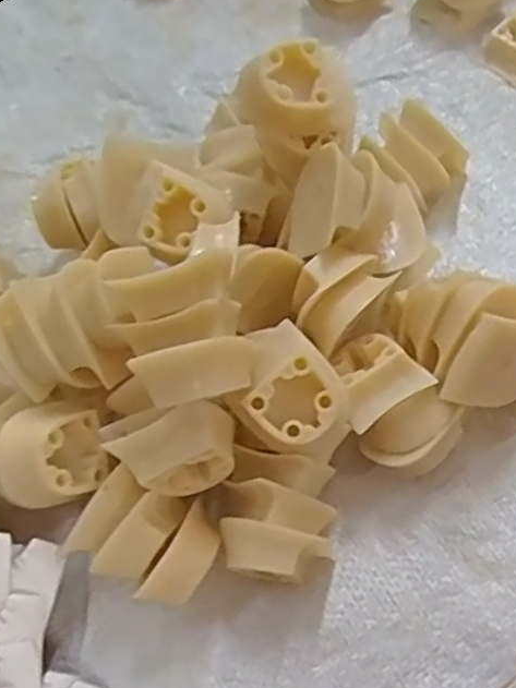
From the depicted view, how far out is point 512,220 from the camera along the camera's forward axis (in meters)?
0.37

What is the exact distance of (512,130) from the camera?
0.40 meters

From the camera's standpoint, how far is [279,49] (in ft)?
1.01

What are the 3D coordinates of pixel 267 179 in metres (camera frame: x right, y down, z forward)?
(0.006, -0.078, 0.351)

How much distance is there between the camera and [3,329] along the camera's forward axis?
27.9 centimetres

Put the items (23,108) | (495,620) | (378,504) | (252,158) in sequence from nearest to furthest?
(495,620)
(378,504)
(252,158)
(23,108)

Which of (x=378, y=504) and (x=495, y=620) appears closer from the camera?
(x=495, y=620)

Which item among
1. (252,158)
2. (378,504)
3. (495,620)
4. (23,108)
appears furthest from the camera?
(23,108)

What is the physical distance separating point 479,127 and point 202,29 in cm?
18.5

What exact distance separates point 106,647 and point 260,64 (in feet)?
0.81

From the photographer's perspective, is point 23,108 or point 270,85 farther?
point 23,108

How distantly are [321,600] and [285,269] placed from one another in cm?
14.0

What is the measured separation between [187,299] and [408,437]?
10.9 cm

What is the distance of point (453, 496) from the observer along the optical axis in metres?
0.30

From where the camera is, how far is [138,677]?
281 mm

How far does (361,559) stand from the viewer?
0.29 metres

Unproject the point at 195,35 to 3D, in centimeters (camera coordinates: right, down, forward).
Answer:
(-3.7, -19.0, 46.6)

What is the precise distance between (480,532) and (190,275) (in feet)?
0.53

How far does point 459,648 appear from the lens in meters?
0.27

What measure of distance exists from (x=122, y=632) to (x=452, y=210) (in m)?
0.26

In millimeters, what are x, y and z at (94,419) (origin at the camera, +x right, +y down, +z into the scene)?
(-64, 30, 287)

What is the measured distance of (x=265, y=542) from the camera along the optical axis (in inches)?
10.37

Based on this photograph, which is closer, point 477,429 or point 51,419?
point 51,419
